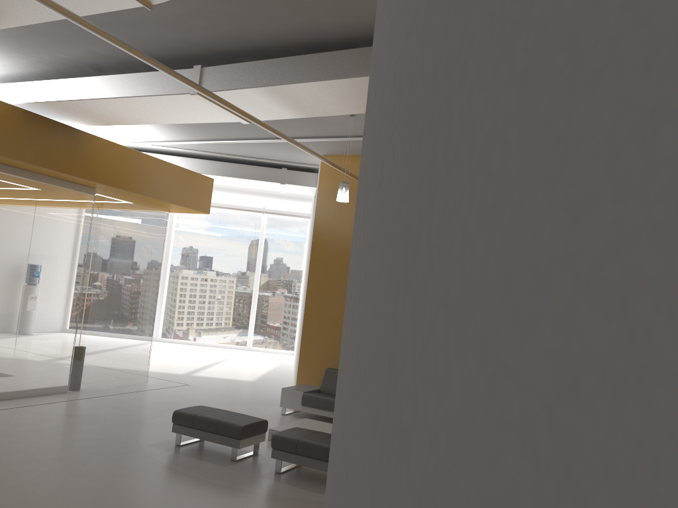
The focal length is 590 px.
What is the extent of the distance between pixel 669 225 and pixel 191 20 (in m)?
6.10

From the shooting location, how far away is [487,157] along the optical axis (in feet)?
2.45

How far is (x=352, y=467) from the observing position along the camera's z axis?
1.70 m

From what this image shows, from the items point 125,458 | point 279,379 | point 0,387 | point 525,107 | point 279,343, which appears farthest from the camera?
point 279,343

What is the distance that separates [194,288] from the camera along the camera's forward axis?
60.2ft

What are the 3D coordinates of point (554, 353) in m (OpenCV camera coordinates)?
(0.18, 0.08, 0.50)

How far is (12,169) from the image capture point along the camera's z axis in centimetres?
822

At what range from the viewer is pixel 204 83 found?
21.1 feet

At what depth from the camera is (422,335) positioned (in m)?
1.00

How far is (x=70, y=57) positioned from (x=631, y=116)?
793cm

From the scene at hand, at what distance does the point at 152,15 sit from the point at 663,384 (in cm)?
626

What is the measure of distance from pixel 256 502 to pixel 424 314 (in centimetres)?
499

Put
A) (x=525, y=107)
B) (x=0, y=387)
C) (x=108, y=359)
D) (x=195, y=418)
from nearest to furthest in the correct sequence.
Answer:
1. (x=525, y=107)
2. (x=195, y=418)
3. (x=0, y=387)
4. (x=108, y=359)

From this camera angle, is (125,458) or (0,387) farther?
(0,387)

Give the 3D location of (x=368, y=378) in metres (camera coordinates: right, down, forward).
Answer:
(0.08, 0.33, 1.58)

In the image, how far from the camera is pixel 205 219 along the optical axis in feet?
60.8

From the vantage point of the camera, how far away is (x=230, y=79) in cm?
628

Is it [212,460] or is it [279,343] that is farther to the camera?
[279,343]

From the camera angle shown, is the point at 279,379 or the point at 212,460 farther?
the point at 279,379

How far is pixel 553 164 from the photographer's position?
0.54 m

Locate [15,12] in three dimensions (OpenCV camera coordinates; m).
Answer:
(-2.81, -2.10, 5.11)

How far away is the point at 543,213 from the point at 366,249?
142 cm

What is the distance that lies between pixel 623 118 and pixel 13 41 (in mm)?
7897
